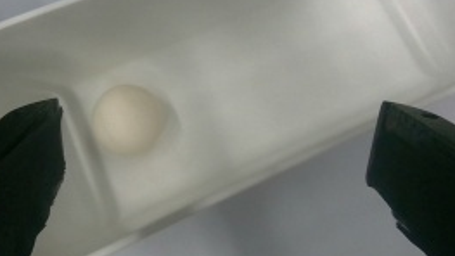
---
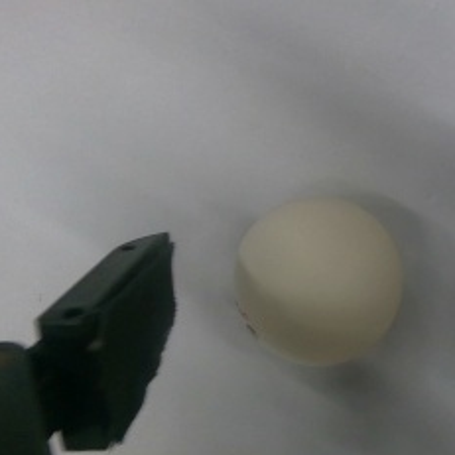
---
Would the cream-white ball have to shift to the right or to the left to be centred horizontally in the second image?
left

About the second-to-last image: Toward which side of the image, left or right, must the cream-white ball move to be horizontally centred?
right

